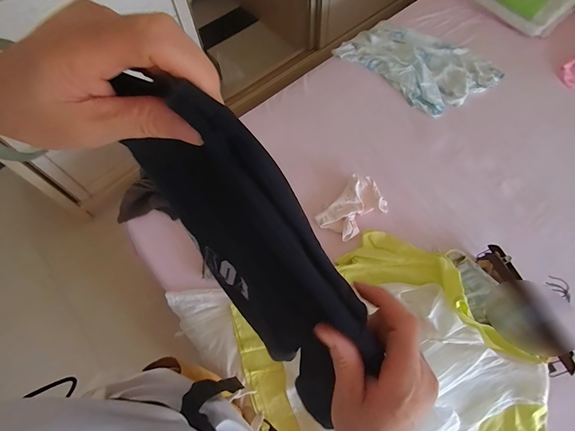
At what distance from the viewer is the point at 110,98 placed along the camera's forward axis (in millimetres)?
164

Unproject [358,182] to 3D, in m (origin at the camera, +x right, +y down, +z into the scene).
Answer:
(0.215, -0.099, 1.015)

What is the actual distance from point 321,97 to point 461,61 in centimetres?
54.6

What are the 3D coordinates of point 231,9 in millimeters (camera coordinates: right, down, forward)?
(-379, -1390, 2250)

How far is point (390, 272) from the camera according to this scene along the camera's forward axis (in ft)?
2.908

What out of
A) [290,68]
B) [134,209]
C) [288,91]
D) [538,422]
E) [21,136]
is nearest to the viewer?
[21,136]

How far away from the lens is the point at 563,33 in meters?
1.295

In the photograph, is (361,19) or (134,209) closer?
(134,209)

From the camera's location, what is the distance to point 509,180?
1.052m

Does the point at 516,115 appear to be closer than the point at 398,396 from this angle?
No

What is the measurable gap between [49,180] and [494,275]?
5.239 feet

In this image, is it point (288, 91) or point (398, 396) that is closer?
point (398, 396)

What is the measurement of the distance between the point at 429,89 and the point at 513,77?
304 millimetres

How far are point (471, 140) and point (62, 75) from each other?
1212 millimetres

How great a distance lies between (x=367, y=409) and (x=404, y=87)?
1.234 metres

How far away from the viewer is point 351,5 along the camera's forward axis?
1.758 m

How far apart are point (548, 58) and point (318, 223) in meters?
1.117

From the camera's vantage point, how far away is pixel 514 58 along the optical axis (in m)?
1.246

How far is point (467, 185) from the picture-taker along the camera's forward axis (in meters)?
1.060

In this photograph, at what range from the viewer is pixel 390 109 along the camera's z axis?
3.959 feet

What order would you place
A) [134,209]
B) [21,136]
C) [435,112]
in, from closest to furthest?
1. [21,136]
2. [134,209]
3. [435,112]

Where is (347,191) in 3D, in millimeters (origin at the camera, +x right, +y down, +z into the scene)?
(180, -73, 1009)

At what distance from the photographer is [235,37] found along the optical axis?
7.066ft
